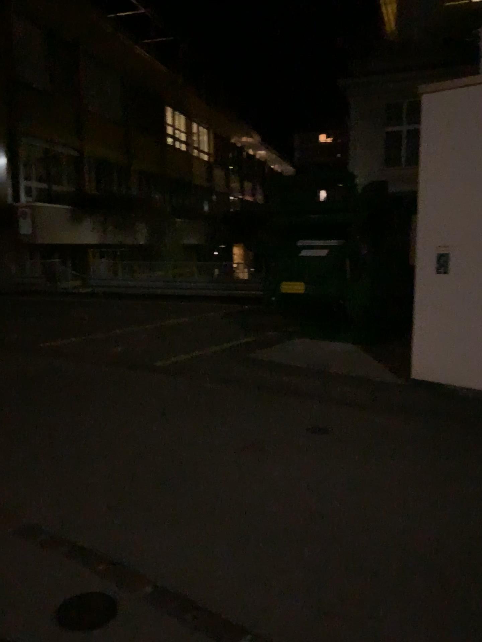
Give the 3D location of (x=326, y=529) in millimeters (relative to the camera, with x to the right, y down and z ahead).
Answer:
(501, 1250, 3109)

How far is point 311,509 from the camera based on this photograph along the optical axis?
3.36m

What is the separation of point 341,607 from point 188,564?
784 mm

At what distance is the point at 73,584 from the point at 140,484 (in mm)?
1137

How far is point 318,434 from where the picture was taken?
476 centimetres

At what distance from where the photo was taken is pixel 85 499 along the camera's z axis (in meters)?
3.43

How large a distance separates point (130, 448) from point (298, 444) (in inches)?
54.6

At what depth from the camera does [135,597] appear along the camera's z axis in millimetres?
2461

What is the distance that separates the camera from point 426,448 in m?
4.45

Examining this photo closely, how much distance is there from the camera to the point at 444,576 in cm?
269

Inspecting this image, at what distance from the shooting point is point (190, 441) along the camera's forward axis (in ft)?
14.8

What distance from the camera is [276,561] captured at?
277 cm

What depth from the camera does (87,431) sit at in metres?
4.68

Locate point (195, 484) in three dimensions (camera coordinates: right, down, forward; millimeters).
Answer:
(-303, 1171, 3684)

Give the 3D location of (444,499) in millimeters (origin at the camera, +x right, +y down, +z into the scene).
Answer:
(1349, 1223, 3535)
